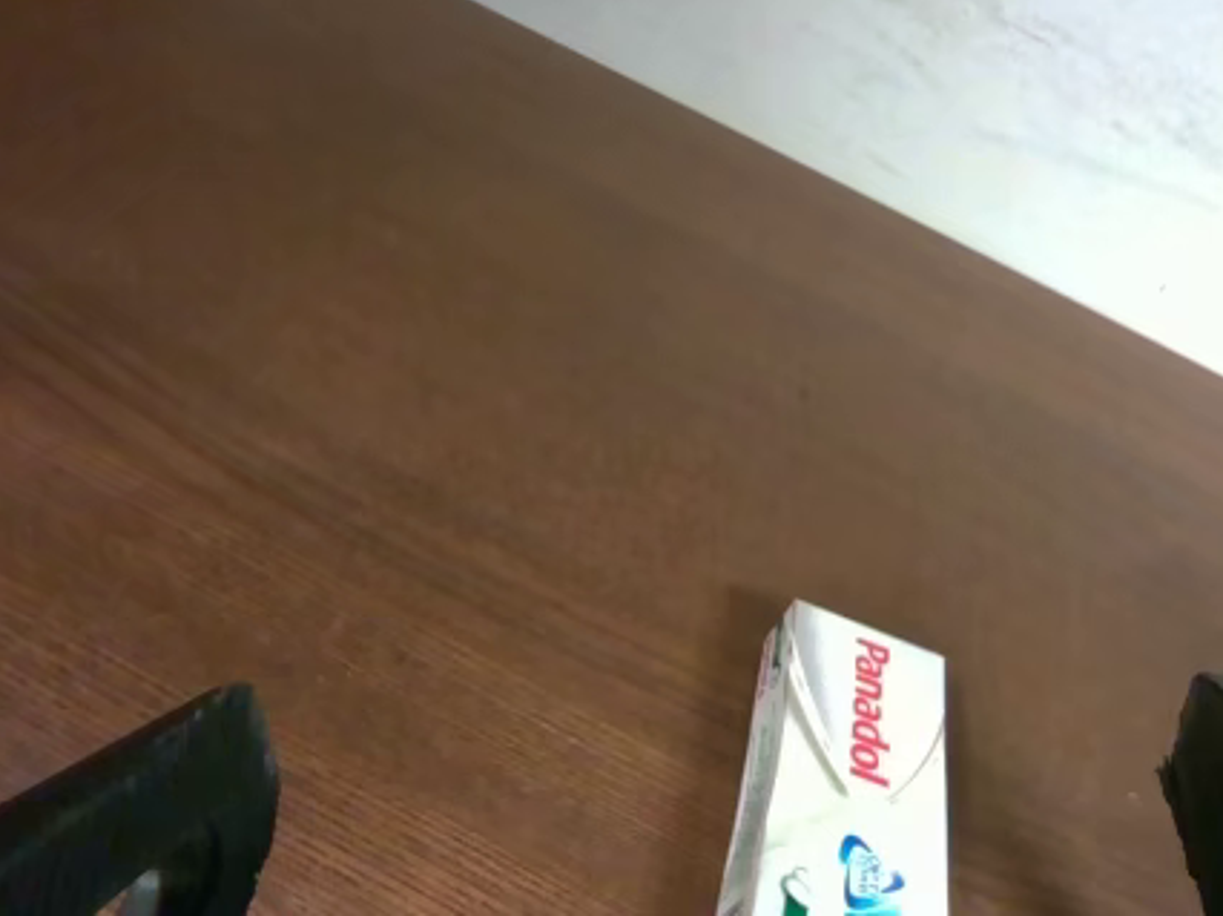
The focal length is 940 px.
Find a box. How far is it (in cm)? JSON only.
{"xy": [839, 811], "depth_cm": 23.3}
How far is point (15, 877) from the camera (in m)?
0.062
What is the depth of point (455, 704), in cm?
24.8
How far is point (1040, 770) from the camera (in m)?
0.303
